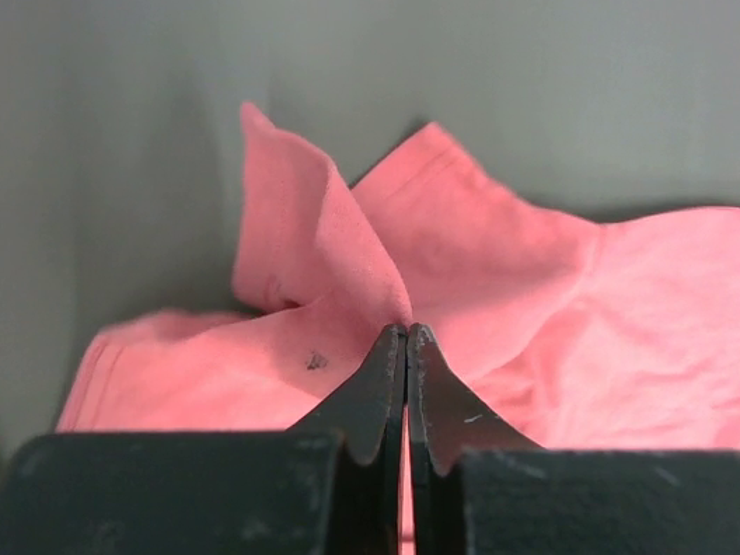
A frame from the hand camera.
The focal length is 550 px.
### Quick one: depth of pixel 728,295? A rough figure will do. Write numbers in words.
thirty-three centimetres

### How far is it from pixel 386,303 over to pixel 412,430? A rough figure will do. Write numbers in words.
eight centimetres

### Camera distance of pixel 182,140? A rough figure will do. Write numbers in words.
twenty-one centimetres

### What's the camera depth reading for pixel 27,402? A rough figure will do. Write numbers in words.
twenty centimetres

### Depth of pixel 386,303 from the viewer? A rough figure will do. Write numbers in words.
sixteen centimetres

### Quick check: how far is pixel 728,295 from pixel 426,331? A rough figure will do. Write numbers in words.
twenty-eight centimetres

### Which sits in front relative to the camera, pixel 160,101 or pixel 412,430?
pixel 412,430

### If I drew a straight line from pixel 160,101 to pixel 27,402, how long would it be? A rough figure will do. Write numbers in words.
twelve centimetres

